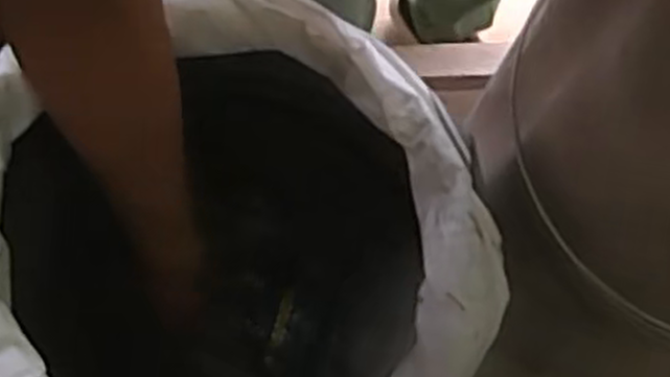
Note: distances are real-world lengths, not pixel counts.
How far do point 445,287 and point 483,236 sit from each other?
3.9 cm

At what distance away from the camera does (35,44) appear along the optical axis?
406 mm

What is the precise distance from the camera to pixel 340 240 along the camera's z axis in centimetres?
78.5

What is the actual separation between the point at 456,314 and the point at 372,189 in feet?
1.12

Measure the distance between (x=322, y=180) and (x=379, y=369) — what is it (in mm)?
187

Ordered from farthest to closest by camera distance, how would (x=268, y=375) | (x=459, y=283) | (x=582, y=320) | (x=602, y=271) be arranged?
(x=582, y=320)
(x=268, y=375)
(x=602, y=271)
(x=459, y=283)

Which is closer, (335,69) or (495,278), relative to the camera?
(495,278)

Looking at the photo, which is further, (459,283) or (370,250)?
(370,250)

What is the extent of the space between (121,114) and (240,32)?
0.11m

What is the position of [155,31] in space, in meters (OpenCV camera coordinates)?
(-0.095, -0.082, 0.439)

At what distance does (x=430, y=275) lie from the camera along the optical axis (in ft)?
1.53

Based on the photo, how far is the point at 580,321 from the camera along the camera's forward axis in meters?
0.86

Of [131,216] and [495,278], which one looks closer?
[495,278]

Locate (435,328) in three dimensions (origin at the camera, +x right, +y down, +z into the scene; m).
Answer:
(0.055, 0.077, 0.453)

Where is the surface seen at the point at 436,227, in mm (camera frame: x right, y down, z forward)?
(57, 23, 477)

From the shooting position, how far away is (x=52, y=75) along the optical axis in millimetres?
422

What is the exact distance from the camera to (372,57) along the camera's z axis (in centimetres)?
50.4

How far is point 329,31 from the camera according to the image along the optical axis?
0.51m

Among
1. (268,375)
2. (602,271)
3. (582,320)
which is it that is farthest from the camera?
(582,320)

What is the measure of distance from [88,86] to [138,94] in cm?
3.2

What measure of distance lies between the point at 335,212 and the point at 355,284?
0.235 feet

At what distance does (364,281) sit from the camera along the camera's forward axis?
2.543ft

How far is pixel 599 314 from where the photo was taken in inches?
33.77
